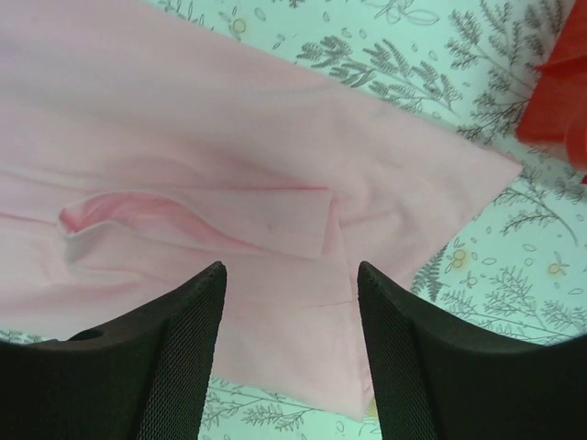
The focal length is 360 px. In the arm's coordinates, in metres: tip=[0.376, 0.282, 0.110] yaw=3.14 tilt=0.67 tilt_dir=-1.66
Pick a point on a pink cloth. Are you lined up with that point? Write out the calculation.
Pink cloth: pixel (168, 150)
Spot straight below the gripper: (281, 223)
Error right in the picture ≈ -0.071 m
Error up in the picture ≈ 0.048 m
Picture right, in the arm's axes = (cos(yaw), sin(yaw)) = (cos(3.14), sin(3.14)) = (-1.000, 0.002)
Picture up, in the arm's axes = (-sin(yaw), cos(yaw)) = (-0.002, -1.000)
Move = error right × picture right + error up × picture up = -0.071 × (-1.000, 0.002) + 0.048 × (-0.002, -1.000) = (0.071, -0.048) m
New position = tip + move = (0.376, 0.282) + (0.071, -0.048) = (0.447, 0.234) m
Distance to move = √(0.071² + (-0.048)²) = 0.086 m
Lined up (within 0.02 m)? 0.086 ≥ 0.02, so no
